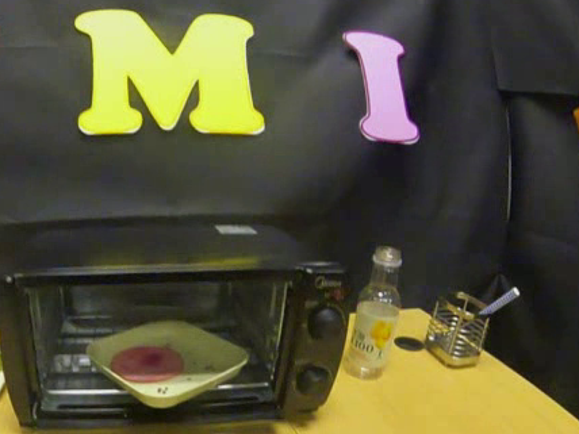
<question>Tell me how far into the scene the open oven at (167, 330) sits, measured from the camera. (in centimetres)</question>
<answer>about 45.7 cm</answer>
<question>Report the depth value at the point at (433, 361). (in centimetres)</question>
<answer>about 59.6 cm</answer>
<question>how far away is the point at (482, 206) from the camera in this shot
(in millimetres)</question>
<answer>about 954 mm</answer>
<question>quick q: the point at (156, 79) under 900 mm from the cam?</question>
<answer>yes</answer>
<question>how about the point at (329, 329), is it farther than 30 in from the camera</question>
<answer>no</answer>
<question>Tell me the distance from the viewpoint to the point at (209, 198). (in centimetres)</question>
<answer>about 74.0 cm</answer>
